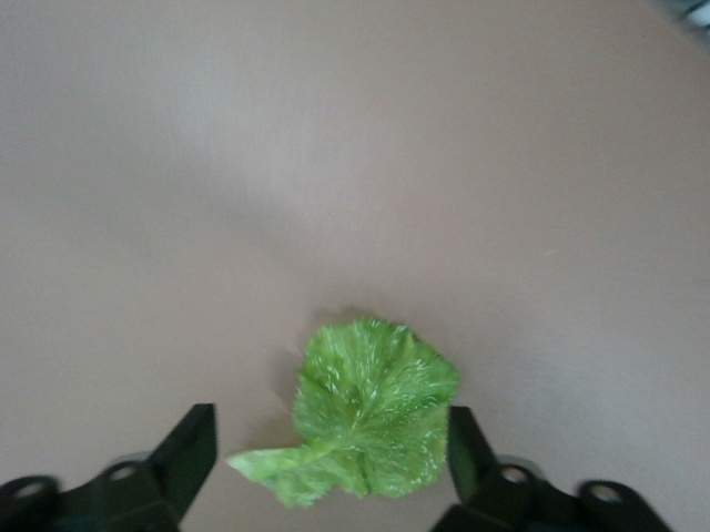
From the viewpoint of this photo, pixel [645, 336] is thirty centimetres away.
The segment joining pixel [671, 279] and the lettuce at [361, 412] has a length of twenty-three centimetres.
The camera is separated from the lettuce at [361, 412] by thirty centimetres.
From where the picture was taken, pixel [363, 406] is about thirty centimetres away.
As the crow flies, pixel [473, 385] to pixel [617, 114] is twenty-one centimetres.
The 3D distance between pixel [363, 406] and pixel [645, 336] comes to twenty centimetres.
Looking through the camera, pixel [617, 114] is about twenty-nine centimetres away.
The depth of pixel [671, 279] is twenty-nine centimetres.
